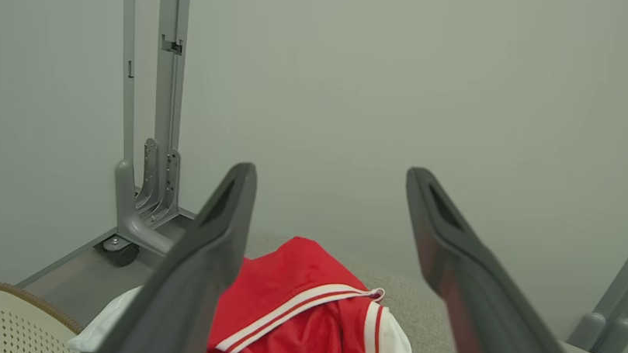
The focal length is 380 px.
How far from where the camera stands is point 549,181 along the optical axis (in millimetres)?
629

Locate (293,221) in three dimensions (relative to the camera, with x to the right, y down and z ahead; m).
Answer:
(-0.044, 0.099, 0.845)

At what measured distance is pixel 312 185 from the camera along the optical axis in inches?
31.22

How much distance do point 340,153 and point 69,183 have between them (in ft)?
1.644

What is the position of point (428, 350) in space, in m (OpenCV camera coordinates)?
(0.114, 0.171, 0.376)

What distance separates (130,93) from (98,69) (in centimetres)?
9.1

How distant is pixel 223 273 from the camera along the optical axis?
8.1 centimetres

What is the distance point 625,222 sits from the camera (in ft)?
2.007

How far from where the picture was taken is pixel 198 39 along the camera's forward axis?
0.760m

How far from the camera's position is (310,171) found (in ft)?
2.565

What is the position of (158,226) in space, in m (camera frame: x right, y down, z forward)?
(-0.359, 0.115, 0.888)

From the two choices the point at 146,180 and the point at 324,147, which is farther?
the point at 146,180

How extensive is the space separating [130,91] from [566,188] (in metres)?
0.812

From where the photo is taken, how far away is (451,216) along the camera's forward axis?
8.4cm

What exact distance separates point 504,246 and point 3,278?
0.872m

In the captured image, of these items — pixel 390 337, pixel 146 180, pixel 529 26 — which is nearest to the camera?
pixel 390 337

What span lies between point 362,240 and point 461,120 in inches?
12.53

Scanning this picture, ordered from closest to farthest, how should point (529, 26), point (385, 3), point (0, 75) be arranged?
point (0, 75) < point (529, 26) < point (385, 3)

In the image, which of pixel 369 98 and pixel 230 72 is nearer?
pixel 369 98

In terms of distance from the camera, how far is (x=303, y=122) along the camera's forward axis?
0.747m

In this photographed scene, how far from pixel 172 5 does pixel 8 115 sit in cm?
35.4

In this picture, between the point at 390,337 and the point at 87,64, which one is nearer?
the point at 390,337

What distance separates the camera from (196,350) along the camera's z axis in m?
0.070
